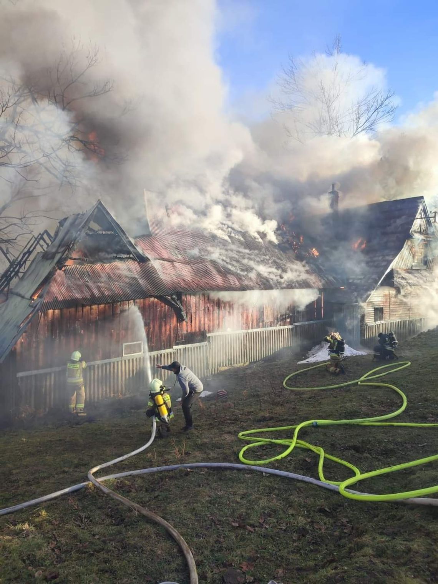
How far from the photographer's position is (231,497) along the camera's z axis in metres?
5.20

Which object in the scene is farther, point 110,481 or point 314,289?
point 314,289

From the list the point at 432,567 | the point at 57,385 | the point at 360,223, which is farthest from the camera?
the point at 360,223

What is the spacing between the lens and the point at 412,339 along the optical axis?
17609 millimetres

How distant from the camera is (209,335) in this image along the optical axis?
48.9 ft

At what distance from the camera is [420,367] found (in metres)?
11.1

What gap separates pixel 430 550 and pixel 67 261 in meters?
11.5

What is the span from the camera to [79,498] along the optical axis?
17.8ft

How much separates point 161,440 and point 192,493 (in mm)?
2713

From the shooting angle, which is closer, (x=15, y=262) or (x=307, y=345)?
(x=15, y=262)

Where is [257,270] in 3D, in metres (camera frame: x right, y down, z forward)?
(1.91, -1.05, 17.55)

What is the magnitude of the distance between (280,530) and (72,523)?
2751 mm

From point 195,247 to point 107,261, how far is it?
4.93 meters

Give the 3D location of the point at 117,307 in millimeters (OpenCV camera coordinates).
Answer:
(-3453, 529, 12062)

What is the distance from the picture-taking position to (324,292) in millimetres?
19953

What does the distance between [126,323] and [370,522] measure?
971 cm

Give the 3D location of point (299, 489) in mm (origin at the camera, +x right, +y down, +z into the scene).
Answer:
(1187, 2909, 5234)

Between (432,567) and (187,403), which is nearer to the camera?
(432,567)

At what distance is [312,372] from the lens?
1316cm

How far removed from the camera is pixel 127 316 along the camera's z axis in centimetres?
1234

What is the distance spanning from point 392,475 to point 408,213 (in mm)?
20315

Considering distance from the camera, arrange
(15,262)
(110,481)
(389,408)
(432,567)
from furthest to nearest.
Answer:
(15,262) > (389,408) > (110,481) > (432,567)

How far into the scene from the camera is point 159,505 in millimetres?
5133
